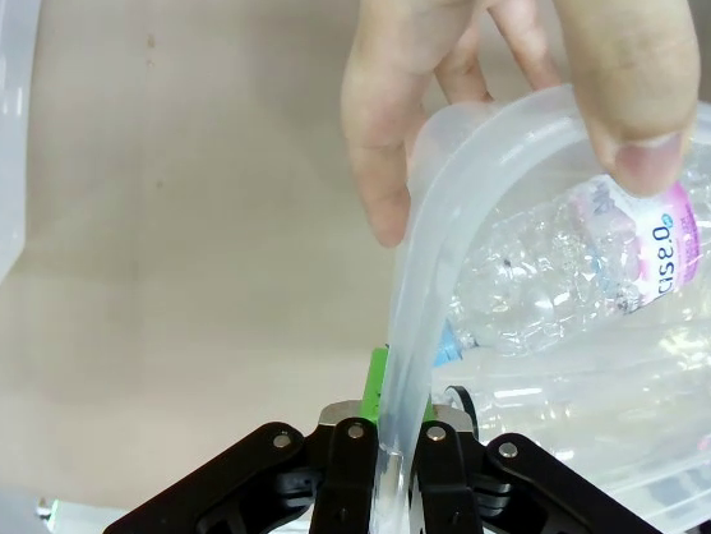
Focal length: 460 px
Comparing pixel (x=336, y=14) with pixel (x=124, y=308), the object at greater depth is pixel (x=124, y=308).
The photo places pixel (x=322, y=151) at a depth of 28.9 centimetres.
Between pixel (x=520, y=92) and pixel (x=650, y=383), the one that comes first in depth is pixel (x=650, y=383).
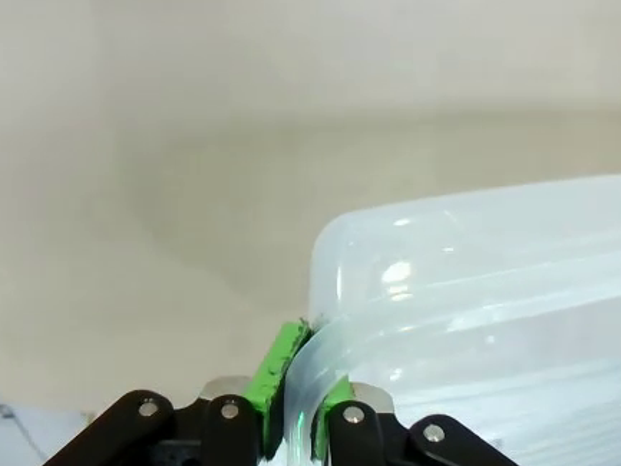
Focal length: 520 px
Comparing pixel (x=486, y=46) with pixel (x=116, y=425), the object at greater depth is pixel (x=486, y=46).
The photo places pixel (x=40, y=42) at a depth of 23.7 centimetres.
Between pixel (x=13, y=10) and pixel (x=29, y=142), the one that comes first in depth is pixel (x=13, y=10).
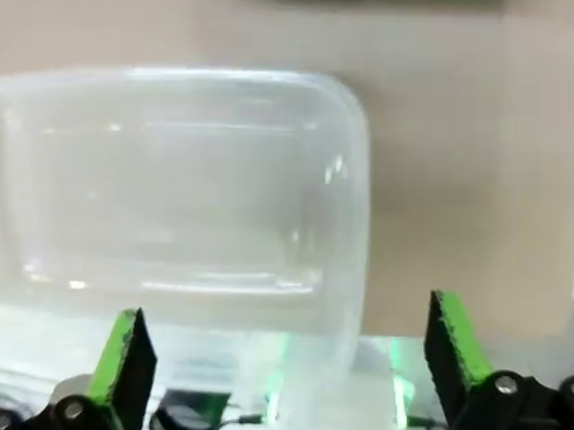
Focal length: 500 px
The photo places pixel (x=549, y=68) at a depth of 33.6 centimetres.
